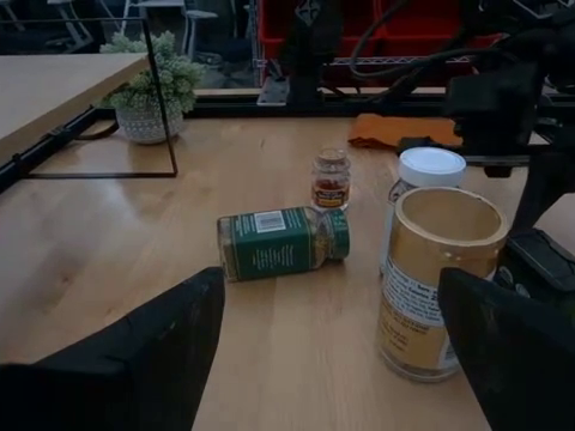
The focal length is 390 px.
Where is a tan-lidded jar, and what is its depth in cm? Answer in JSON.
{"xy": [448, 225], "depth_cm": 22.6}
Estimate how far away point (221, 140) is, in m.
0.583
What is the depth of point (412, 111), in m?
0.645
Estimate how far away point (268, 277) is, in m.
0.326
